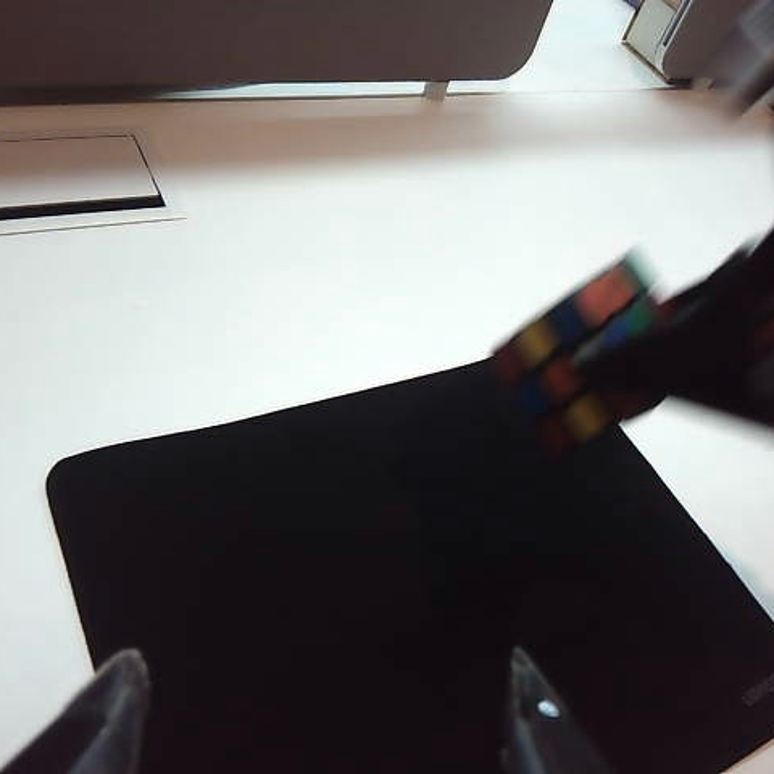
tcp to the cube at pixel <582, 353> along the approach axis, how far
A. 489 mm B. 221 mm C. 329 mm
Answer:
B.
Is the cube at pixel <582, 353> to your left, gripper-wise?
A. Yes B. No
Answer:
B.
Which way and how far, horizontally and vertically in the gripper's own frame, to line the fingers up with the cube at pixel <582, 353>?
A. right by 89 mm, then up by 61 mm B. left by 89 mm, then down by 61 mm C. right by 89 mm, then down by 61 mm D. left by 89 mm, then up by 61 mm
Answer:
C.
